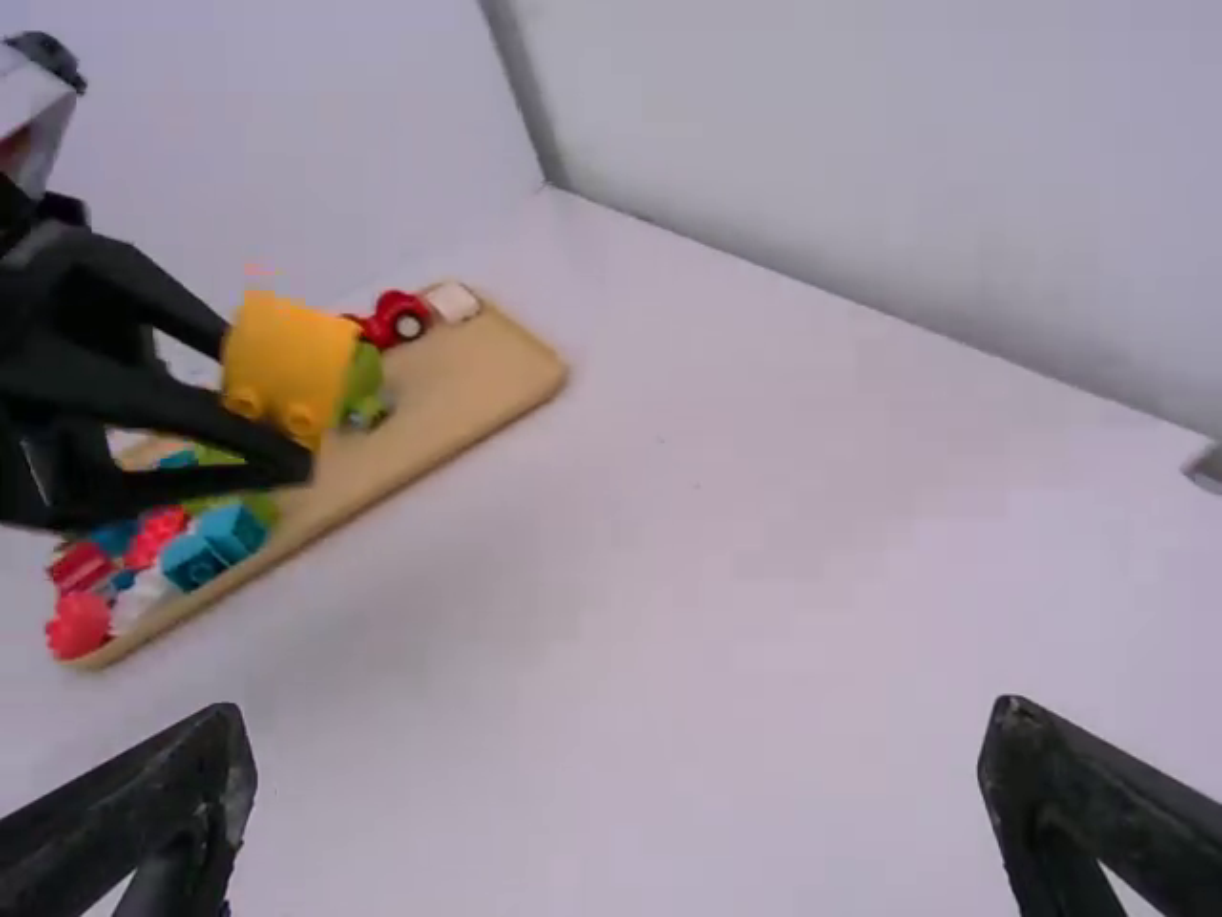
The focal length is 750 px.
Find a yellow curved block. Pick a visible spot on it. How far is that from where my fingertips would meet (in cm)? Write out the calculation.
Where the fingertips would meet: pixel (618, 742), depth ~ 9.5 cm
Yellow curved block: pixel (287, 352), depth ~ 21.0 cm
Ahead = object depth - fingertip depth = 21.0 - 9.5 = 11.5 cm
Right of the fingertips ~ -9.2 cm
Down from the fingertips ~ -6.7 cm
Total distance = sqrt(ahead**2 + right**2 + down**2) = sqrt(11.5**2 + (-9.2)**2 + (-6.7)**2) = 16.2 cm
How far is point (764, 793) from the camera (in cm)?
28.2
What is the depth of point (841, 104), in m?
0.462
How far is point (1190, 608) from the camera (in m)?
0.287
